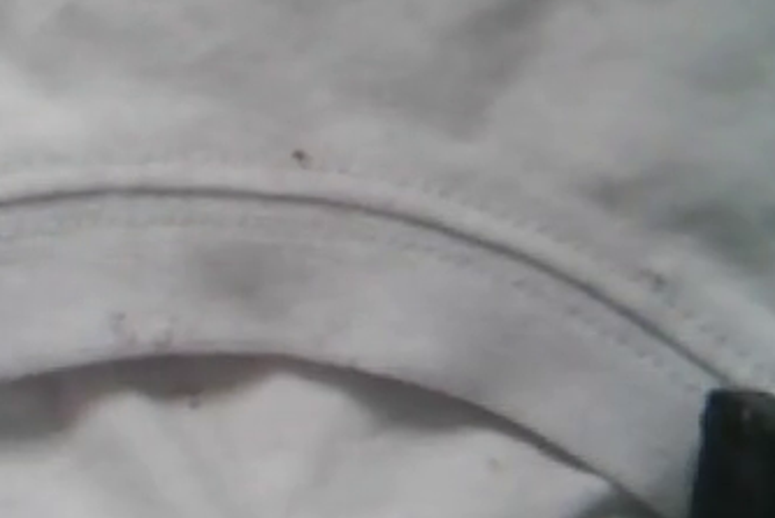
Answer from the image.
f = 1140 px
Query: Please report the distance between the lens and the white T-shirt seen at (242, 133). [cm] Round it.
Result: 13 centimeters
Query: Shift the hand to face the white T-shirt: how much over and up or down in cm? Round it.
Result: 0 centimeters to the left, then 3 centimeters up
